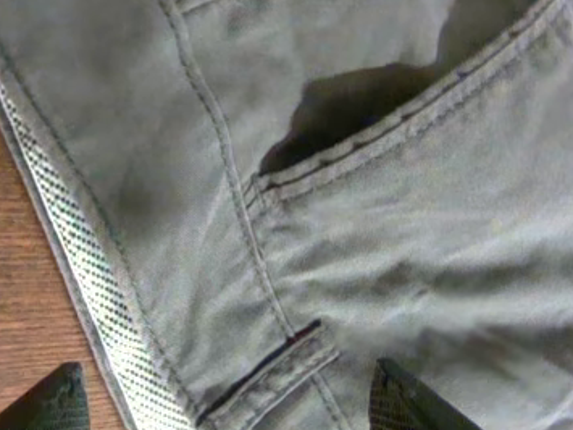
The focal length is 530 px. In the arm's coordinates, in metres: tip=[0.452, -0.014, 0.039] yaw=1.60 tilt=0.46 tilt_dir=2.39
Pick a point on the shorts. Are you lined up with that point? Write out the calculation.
Shorts: at (443, 154)
Where the gripper would land: (180, 321)
Error right in the picture ~ 0.076 m
Error up in the picture ~ 0.040 m
Picture right, in the arm's axes = (cos(yaw), sin(yaw)) = (cos(1.60), sin(1.60)) = (-0.029, 1.000)
Picture up, in the arm's axes = (-sin(yaw), cos(yaw)) = (-1.000, -0.029)
Move = error right * picture right + error up * picture up = 0.076 * (-0.029, 1.000) + 0.040 * (-1.000, -0.029) = (-0.042, 0.075) m
Goal = tip + move = (0.452, -0.014) + (-0.042, 0.075) = (0.410, 0.061) m
Length of the move = sqrt((-0.042)**2 + 0.075**2) = 0.086 m
Lined up (within 0.02 m)? 0.086 >= 0.02, so no
